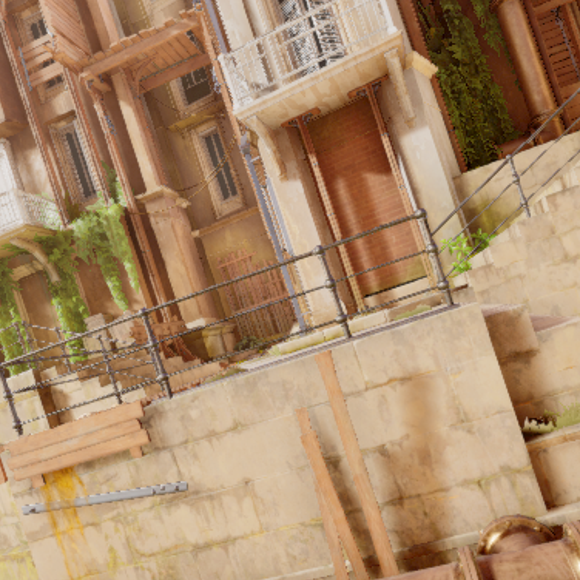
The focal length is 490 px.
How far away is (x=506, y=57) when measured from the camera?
37.9ft

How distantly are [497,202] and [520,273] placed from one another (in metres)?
2.83

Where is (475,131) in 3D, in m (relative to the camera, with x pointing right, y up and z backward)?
(4.18, 3.48, -11.22)

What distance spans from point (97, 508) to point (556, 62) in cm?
1344

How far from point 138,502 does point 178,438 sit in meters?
0.85

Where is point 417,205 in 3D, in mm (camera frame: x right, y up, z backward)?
(2564, 1640, -9965)

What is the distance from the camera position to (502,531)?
4242mm

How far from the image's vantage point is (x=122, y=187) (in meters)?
15.9

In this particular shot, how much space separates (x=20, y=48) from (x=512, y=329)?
18.5 m

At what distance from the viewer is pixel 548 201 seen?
720cm

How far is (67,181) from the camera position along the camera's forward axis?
16.8m

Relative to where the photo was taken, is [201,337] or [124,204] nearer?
[201,337]

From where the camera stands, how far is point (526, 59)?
11.1 meters

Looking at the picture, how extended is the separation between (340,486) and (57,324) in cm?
1445

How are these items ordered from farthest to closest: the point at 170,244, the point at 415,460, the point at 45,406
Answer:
the point at 170,244 → the point at 45,406 → the point at 415,460

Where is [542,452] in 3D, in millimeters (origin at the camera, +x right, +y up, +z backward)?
(2337, -1515, -4372)

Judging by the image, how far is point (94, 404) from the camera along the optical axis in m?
9.45

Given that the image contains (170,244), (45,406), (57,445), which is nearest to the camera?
(57,445)

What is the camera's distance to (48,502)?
17.6ft

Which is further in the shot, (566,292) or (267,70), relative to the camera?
(267,70)

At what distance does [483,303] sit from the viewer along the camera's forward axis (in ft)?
24.1

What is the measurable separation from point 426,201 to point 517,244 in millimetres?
2800

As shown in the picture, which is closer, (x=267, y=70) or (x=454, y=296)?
(x=454, y=296)
